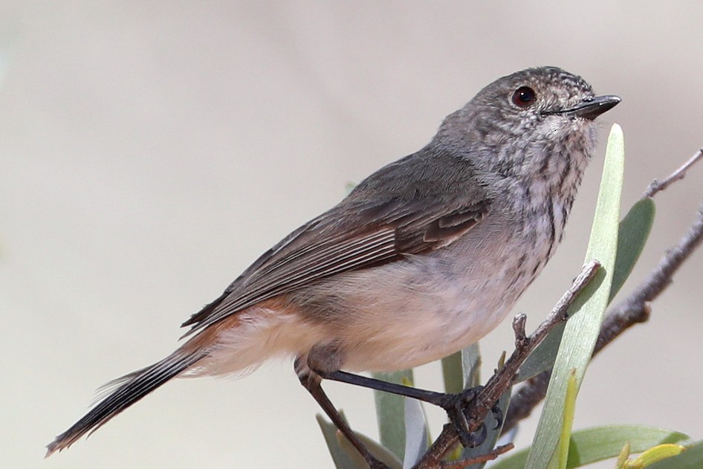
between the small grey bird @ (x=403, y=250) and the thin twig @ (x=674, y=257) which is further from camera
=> the small grey bird
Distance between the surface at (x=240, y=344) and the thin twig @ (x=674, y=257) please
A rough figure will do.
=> about 0.08 m
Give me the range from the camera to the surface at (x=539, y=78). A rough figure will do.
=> about 0.26 m
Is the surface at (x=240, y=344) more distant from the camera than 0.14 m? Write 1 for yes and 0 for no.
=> 1
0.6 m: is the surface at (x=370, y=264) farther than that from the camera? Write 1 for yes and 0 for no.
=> 0
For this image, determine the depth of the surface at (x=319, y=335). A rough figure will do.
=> about 0.25 m
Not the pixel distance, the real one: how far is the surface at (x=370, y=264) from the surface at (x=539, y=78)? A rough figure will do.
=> about 0.05 m
